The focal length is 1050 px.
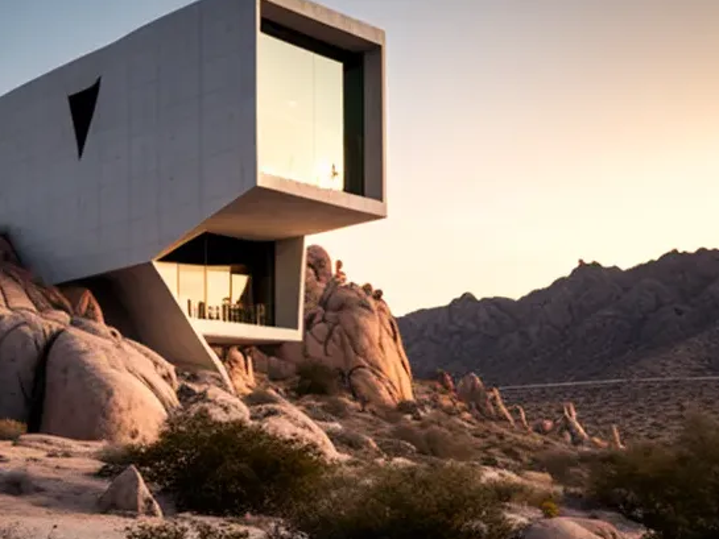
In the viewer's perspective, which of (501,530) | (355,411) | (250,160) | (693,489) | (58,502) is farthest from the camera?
(355,411)

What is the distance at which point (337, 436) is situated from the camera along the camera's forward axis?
1035 inches

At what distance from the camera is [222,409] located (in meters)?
23.4

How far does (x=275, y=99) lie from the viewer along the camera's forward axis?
106 ft

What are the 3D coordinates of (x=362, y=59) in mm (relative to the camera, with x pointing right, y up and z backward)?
(86, 7309, -36829)

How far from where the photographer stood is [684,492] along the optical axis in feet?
62.8

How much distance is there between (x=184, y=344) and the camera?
1360 inches

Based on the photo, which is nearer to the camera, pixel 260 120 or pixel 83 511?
pixel 83 511

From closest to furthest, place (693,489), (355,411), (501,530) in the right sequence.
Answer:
(501,530) < (693,489) < (355,411)

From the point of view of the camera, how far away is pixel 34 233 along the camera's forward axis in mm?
38003

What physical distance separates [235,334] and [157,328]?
299cm

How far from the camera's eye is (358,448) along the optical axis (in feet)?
84.7

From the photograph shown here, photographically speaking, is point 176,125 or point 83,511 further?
point 176,125

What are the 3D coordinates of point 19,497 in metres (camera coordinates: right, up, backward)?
(-4.51, -3.02, -13.73)

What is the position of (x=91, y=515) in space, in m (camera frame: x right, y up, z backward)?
(-3.34, -3.08, -12.97)

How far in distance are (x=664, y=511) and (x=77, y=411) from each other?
12.3m

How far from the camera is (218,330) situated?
1421 inches

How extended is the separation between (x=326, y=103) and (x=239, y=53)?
13.9 feet

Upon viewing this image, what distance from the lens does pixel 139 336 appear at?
3598 centimetres

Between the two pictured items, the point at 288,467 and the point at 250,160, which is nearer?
the point at 288,467

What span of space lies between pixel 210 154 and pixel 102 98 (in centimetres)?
630

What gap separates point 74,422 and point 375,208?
52.2 ft

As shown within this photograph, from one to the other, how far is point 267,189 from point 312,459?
16.6 m
